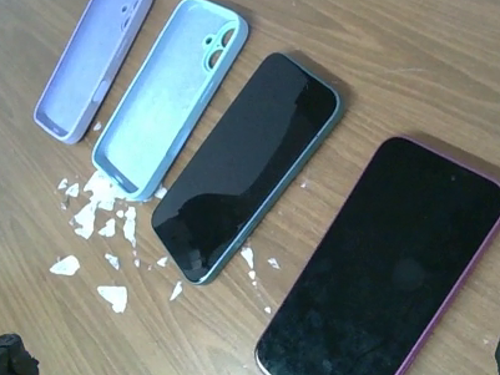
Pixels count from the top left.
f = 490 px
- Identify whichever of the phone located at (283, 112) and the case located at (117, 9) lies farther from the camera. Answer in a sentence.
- The case is further away.
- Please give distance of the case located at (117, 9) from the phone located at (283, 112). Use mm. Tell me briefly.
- 226mm or so.
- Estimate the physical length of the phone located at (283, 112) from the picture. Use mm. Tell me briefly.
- Estimated 145mm.
